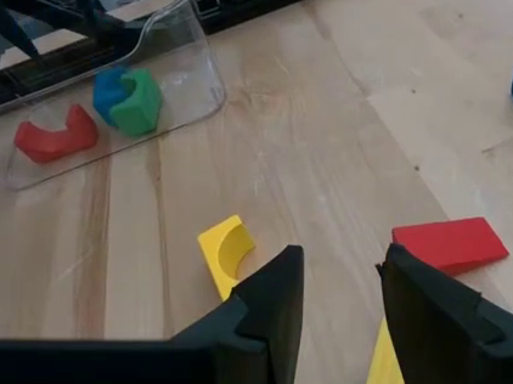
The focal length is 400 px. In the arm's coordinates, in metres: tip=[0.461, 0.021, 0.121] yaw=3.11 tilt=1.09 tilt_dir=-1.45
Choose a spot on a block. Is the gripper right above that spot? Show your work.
Block: pixel (384, 366)
Where the gripper would land: (401, 380)
Offset right in the image ≈ -0.006 m
Offset up in the image ≈ 0.003 m
Image right, in the arm's axes = (cos(yaw), sin(yaw)) = (cos(3.11), sin(3.11)) = (-1.000, 0.032)
Image up, in the arm's axes = (-sin(yaw), cos(yaw)) = (-0.032, -1.000)
Move = offset right · image right + offset up · image up = -0.006 · (-1.000, 0.032) + 0.003 · (-0.032, -1.000) = (0.006, -0.003) m
Goal = tip + move = (0.461, 0.021) + (0.006, -0.003) = (0.467, 0.018) m
Length of the move = √(0.006² + (-0.003)²) = 0.007 m
Lined up (within 0.02 m)? 0.007 < 0.02, so yes
